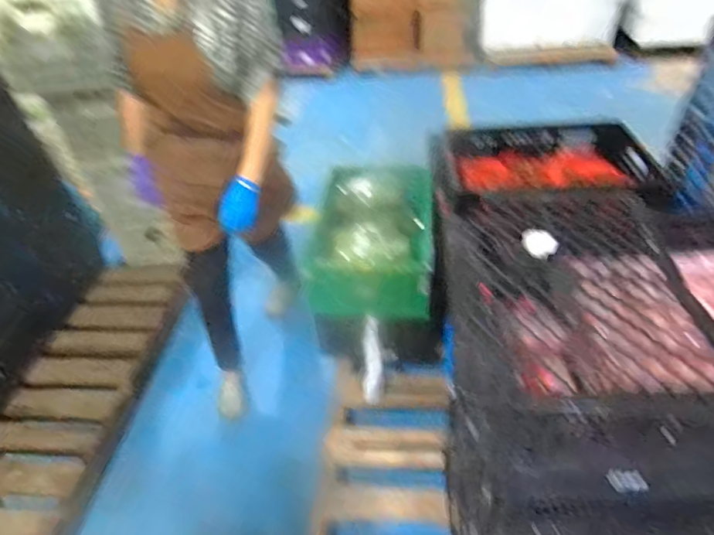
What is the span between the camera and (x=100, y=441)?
153.7 centimetres

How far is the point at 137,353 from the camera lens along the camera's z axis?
1720 millimetres

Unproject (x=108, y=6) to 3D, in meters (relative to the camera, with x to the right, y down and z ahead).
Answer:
(-0.612, -0.643, 1.207)

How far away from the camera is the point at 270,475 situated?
1.632m

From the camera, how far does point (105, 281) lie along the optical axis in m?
1.952

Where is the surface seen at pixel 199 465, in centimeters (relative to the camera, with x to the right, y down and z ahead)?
(-52.2, 65.8, 162.5)

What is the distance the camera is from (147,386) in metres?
1.749

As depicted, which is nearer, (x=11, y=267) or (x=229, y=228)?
(x=229, y=228)

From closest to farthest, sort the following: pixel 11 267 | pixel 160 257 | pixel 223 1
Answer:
pixel 223 1
pixel 11 267
pixel 160 257

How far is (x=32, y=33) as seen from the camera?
155.4cm

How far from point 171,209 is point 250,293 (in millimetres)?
499

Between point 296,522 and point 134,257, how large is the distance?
1.234 metres

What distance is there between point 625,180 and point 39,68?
191.1 centimetres

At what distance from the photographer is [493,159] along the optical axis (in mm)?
1494

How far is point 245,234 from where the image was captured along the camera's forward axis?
172.9 centimetres

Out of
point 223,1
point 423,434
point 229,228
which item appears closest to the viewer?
point 223,1

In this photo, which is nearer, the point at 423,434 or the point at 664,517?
the point at 664,517

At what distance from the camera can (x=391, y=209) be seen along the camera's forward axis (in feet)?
5.853

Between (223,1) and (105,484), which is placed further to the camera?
(105,484)

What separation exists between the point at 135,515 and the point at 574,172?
1.675 meters

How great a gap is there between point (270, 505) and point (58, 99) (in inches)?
64.10

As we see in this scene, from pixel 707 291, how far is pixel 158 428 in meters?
1.588

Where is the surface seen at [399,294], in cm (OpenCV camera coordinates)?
(12.8, 8.2, 146.2)
